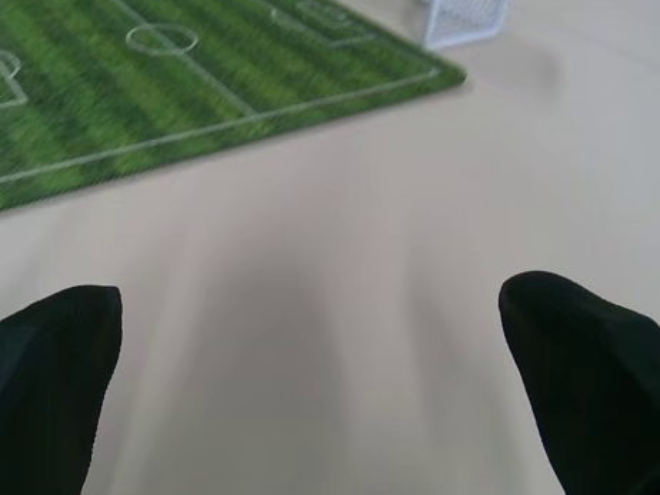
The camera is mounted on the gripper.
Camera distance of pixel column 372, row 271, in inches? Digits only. 6.6
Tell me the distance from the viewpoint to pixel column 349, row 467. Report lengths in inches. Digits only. 4.7
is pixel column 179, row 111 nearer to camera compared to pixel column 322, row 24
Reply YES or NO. YES
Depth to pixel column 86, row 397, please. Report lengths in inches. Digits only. 3.1
